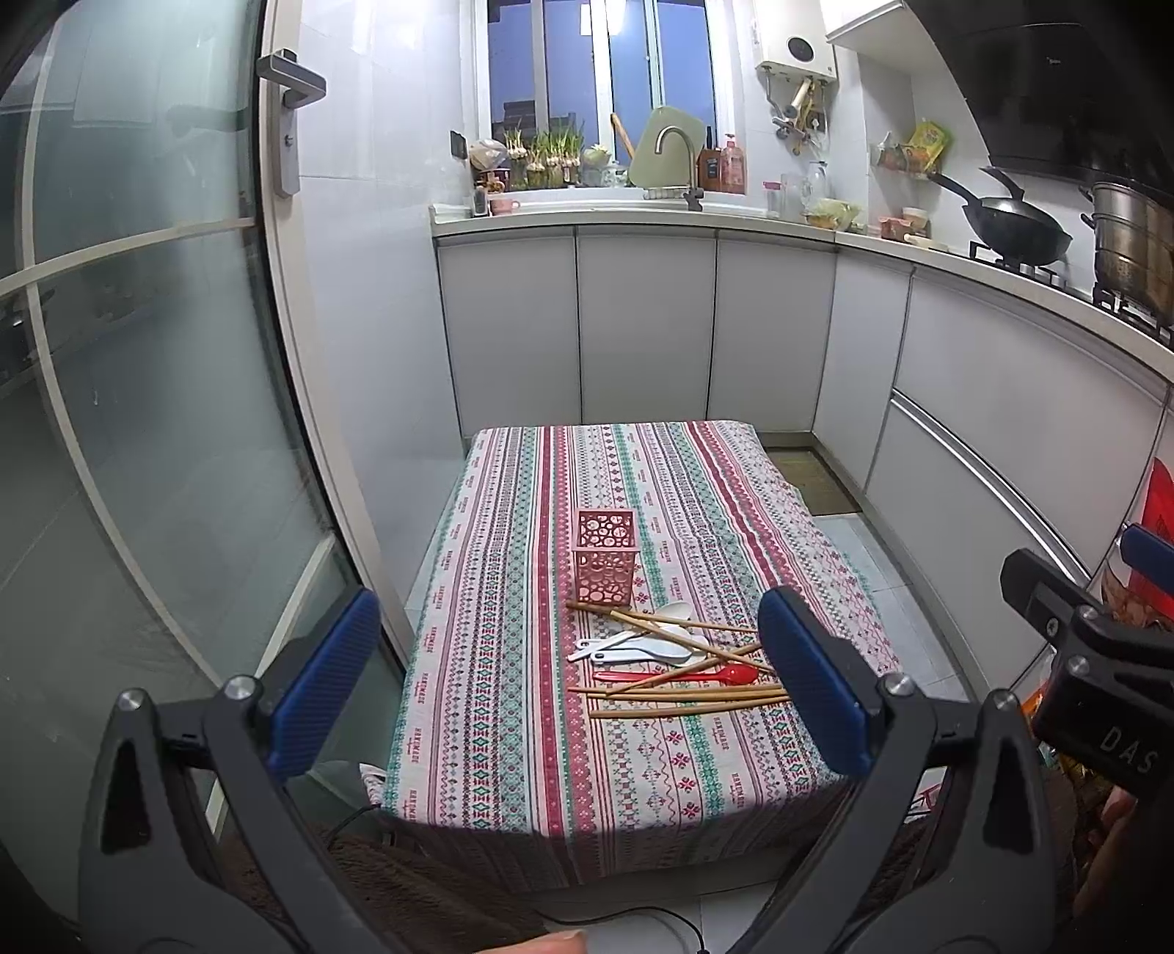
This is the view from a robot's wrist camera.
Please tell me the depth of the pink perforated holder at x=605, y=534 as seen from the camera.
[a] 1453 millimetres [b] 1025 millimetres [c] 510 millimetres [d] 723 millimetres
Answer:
[c]
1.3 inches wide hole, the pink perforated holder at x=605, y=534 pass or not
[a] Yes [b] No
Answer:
[b]
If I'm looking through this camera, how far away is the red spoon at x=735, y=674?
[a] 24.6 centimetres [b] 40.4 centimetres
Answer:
[b]
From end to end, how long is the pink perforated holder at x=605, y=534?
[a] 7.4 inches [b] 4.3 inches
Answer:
[b]
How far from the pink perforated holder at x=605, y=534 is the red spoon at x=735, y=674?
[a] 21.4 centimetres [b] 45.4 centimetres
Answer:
[a]
